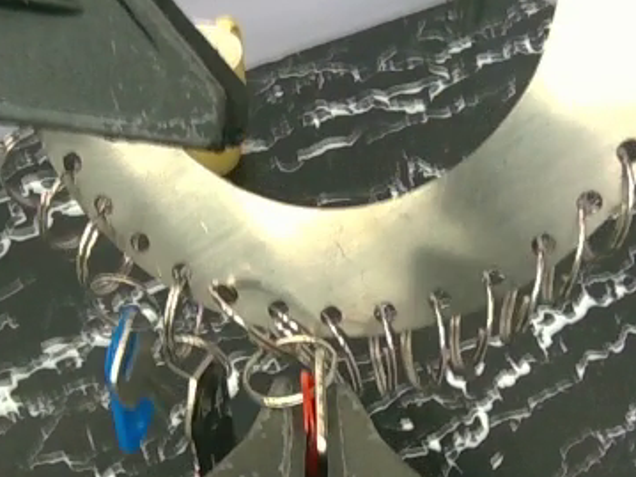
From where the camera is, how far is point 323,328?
0.15 m

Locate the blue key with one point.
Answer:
(124, 378)

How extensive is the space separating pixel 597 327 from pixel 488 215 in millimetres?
393

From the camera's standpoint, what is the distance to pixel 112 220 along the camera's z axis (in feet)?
0.51

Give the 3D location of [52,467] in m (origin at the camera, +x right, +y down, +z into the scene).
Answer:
(-0.165, 0.141, 0.417)

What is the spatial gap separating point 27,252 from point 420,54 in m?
0.43

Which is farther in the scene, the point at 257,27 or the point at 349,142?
the point at 257,27

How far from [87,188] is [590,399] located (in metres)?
0.39

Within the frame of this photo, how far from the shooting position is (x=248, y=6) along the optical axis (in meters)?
0.75

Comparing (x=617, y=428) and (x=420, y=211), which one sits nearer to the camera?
(x=420, y=211)

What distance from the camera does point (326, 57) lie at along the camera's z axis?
0.72 metres

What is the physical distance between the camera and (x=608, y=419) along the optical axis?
435mm

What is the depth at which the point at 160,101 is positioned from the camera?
140 millimetres

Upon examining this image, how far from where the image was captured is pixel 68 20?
138 millimetres

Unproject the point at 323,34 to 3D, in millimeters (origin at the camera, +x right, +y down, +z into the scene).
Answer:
(6, -231, 818)

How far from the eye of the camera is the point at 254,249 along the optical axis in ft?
0.49

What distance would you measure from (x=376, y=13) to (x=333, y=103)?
224mm

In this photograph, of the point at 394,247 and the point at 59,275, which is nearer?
the point at 394,247

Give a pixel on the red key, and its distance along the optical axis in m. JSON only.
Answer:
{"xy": [312, 458], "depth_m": 0.108}
